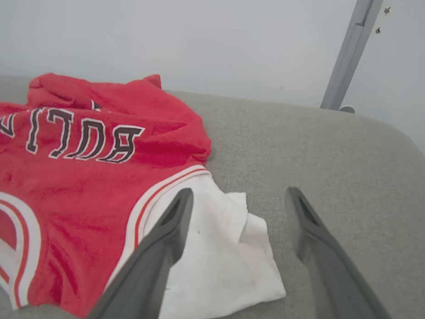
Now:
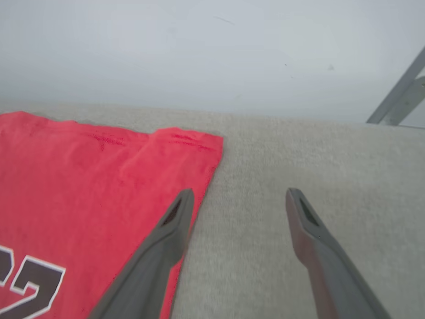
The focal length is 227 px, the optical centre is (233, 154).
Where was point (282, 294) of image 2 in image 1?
[262, 144]
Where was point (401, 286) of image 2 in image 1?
[344, 146]
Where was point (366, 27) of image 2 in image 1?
[318, 39]
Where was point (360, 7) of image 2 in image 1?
[312, 25]
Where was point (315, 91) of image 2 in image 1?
[291, 91]
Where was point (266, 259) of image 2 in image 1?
[252, 129]
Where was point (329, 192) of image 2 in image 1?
[295, 106]
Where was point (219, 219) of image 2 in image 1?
[221, 112]
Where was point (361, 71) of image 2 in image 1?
[321, 74]
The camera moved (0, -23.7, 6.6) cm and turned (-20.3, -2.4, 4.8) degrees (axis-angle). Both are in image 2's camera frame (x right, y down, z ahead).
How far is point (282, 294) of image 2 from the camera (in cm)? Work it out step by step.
In image 1: (262, 144)
Lens distortion: small
Without the rotation = (262, 144) rotated by (20.3, 2.4, -4.8) degrees = (270, 55)
Disparity in y = 55 - 294 = -239 px
Pixels from centre = 55 - 154 = -99 px
Depth = (focal length * move down - pixels from centre * move ahead) / disparity = (227 * (-23.7) - (-99) * 6.6) / (-239) = (-5379.9 - (-653.4)) / (-239) = -4726.5 / (-239) = 19.8 cm
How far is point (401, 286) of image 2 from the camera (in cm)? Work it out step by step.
In image 1: (344, 146)
Lens distortion: too large to triangulate
Estimated depth ≈ 19.5 cm
